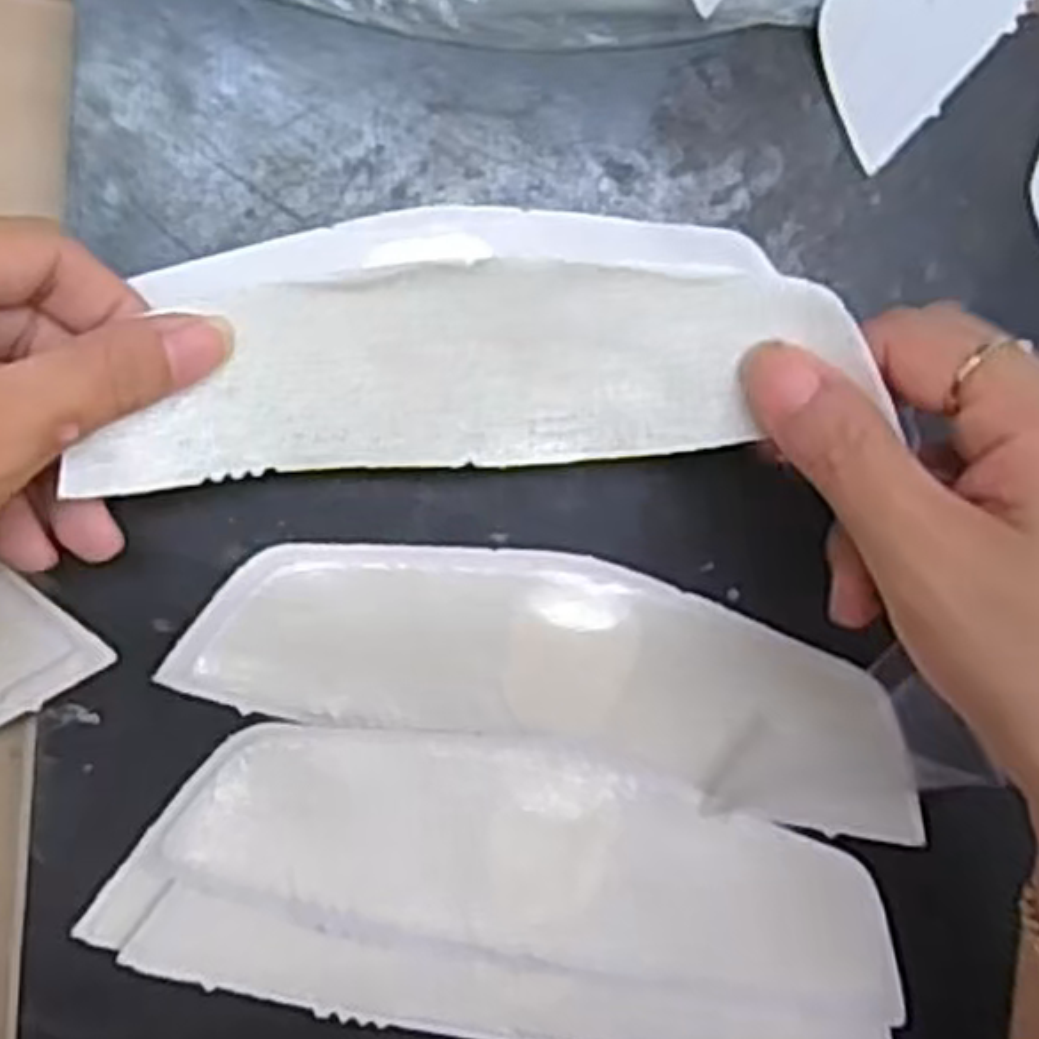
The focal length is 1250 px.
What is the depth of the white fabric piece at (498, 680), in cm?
32.6
